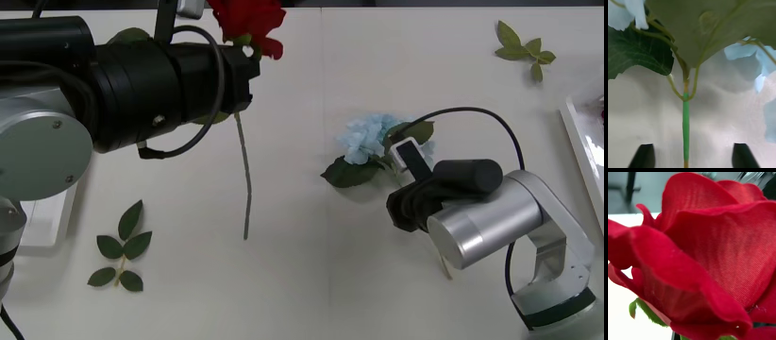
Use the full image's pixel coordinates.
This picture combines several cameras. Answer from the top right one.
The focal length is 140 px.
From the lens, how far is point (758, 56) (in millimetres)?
122

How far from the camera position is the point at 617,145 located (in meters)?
0.115

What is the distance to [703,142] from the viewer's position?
0.121m

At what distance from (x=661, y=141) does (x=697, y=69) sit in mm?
69

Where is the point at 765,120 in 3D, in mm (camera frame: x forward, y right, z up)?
(125, 67, -33)

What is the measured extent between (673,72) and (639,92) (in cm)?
3.4

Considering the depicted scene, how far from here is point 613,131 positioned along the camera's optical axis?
11.5 centimetres

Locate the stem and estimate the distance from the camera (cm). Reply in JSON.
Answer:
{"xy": [685, 125], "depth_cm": 12.0}

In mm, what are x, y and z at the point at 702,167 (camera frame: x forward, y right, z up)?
(122, 9, -73)

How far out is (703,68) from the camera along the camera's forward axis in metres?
0.120

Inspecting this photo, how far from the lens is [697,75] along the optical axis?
4.69 inches

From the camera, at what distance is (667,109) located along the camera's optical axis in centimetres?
11.8

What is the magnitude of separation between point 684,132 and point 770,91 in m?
0.085

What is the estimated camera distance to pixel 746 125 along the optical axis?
0.124 m
